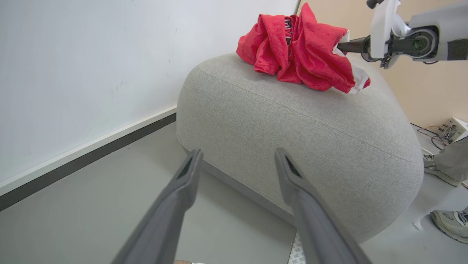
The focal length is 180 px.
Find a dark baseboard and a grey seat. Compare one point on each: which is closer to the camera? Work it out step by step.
Dark baseboard: at (91, 154), depth ≈ 51.2 cm
Grey seat: at (292, 139), depth ≈ 33.8 cm
Compare the depths: 33.8 < 51.2
Closer to the camera: grey seat
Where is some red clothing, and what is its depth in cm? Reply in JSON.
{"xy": [303, 51], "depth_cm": 33.6}
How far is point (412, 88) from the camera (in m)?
1.164
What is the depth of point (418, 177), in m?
0.294
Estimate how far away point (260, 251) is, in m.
0.433
